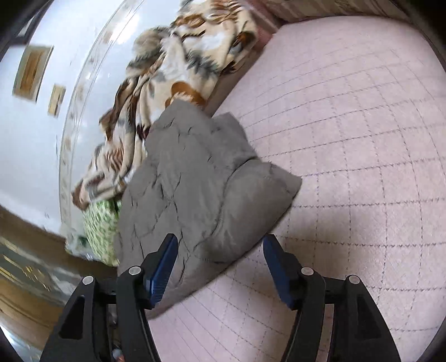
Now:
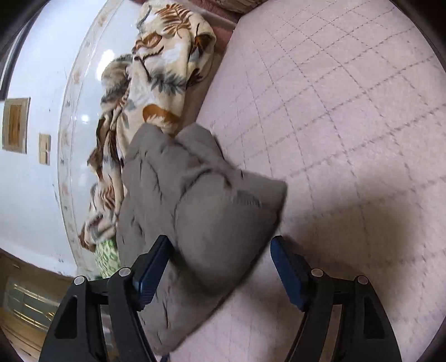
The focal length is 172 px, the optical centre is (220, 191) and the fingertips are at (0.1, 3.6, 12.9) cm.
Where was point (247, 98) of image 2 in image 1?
[278, 105]
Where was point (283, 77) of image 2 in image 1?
[315, 101]
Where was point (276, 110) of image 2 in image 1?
[303, 125]
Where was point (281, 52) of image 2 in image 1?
[318, 79]
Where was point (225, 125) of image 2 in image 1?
[254, 121]
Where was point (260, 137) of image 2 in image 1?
[285, 141]
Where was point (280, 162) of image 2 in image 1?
[298, 164]
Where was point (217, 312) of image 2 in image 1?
[216, 281]
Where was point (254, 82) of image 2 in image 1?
[288, 94]
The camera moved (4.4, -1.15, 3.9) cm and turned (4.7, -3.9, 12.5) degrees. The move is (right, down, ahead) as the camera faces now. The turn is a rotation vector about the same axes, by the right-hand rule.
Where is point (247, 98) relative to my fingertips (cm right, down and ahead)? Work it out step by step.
Match in image 1: (278, 105)
Lens distortion: too large to triangulate
Estimated depth: about 19.3 cm
Right of the camera: about 3.5 cm
Down from the camera: about -11.8 cm
From the fingertips = (right, down, depth) - fingertips = (3.5, -11.8, 19.3) - (0.1, 3.6, 12.9) = (3.4, -15.4, 6.4) cm
Between the fingers? no
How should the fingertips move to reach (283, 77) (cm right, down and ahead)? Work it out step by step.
Match in image 1: (315, 101)
Lens distortion: too large to triangulate
Estimated depth: about 13.8 cm
Right of the camera: about 6.5 cm
Down from the camera: about -11.7 cm
From the fingertips = (right, down, depth) - fingertips = (6.5, -11.7, 13.8) - (0.1, 3.6, 12.9) = (6.4, -15.3, 0.9) cm
Between the fingers? no
